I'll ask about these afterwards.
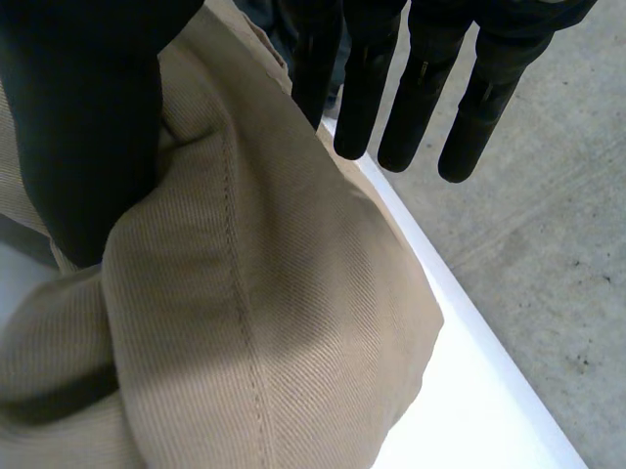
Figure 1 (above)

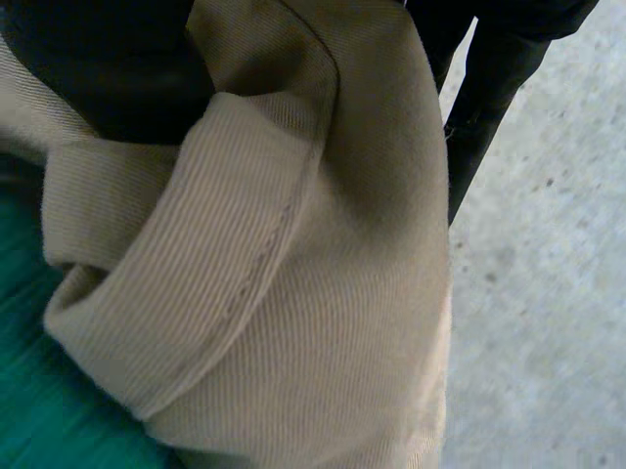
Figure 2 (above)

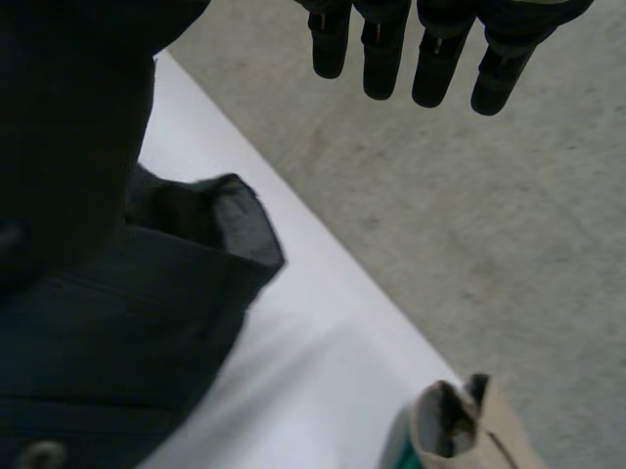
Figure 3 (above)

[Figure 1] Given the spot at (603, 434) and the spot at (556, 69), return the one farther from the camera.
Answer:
spot at (556, 69)
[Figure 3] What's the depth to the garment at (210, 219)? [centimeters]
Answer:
32.2
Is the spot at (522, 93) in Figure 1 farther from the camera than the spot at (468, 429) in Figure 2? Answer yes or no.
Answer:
yes
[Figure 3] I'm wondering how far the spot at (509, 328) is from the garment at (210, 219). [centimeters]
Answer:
52.9
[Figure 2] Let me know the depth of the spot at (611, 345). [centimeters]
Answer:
43.9
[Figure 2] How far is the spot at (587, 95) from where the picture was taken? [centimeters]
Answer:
49.2
